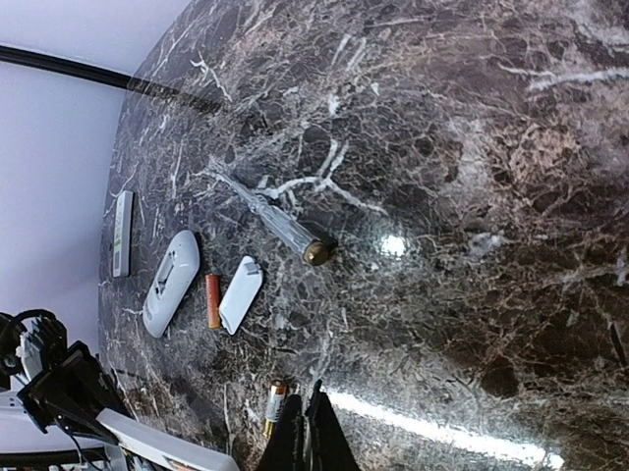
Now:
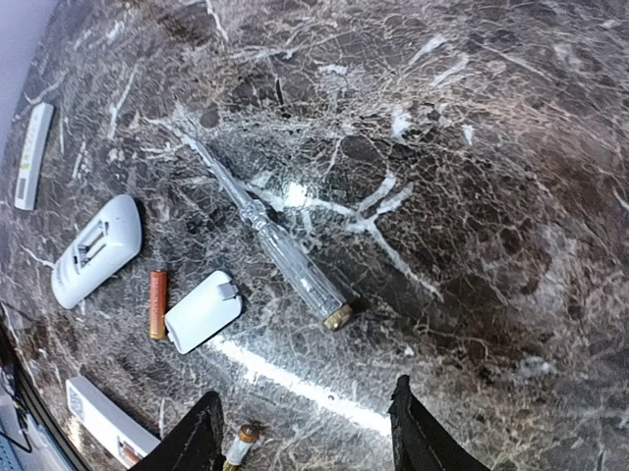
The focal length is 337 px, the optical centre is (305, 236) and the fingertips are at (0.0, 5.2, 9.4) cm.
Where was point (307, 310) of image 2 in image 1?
[302, 261]
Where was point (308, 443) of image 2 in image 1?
[322, 383]
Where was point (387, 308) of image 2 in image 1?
[351, 237]
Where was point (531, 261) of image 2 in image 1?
[445, 153]
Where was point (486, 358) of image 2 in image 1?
[436, 250]
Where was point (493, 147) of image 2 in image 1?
[394, 88]
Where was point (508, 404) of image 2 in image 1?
[473, 290]
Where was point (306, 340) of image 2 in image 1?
[305, 287]
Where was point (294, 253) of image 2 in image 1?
[281, 220]
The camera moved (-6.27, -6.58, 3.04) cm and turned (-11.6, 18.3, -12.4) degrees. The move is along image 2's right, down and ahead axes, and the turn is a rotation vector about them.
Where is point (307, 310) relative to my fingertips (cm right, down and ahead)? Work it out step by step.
In image 1: (302, 261)
Lens distortion: small
Without the rotation = (302, 261) rotated by (11.6, -18.3, 12.4) degrees = (192, 178)
Parallax in y = 178 − 310 = -132 px
Pixels from centre = 178 − 236 = -58 px
Depth = (focal length × move down − pixels from centre × move ahead) / parallax = (337 × (-6.58) − (-58) × 3.04) / (-132) = (-2217.46 − (-176.32)) / (-132) = -2041.14 / (-132) = 15.5 cm
Right of the camera = (x − centre x) × depth / focal length = (307 − 305) × 15.5 / 337 = 0.1 cm
Down from the camera = (y − centre y) × depth / focal length = (310 − 236) × 15.5 / 337 = 3.4 cm
Offset = (right, down, depth) − fingertips = (0.1, 3.4, 15.5) − (0.0, 5.2, 9.4) = (0.1, -1.8, 6.1) cm
If I closed now, would that point be between the fingertips? no
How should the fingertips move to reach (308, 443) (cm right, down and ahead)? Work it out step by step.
In image 1: (322, 383)
Lens distortion: too large to triangulate
Depth by eye ≈ 15.0 cm
Right of the camera ≈ 0.2 cm
Down from the camera ≈ 10.6 cm
Offset = (right, down, depth) − fingertips = (0.2, 10.6, 15.0) − (0.0, 5.2, 9.4) = (0.2, 5.4, 5.6) cm
If I closed now, would that point be between the fingertips? no
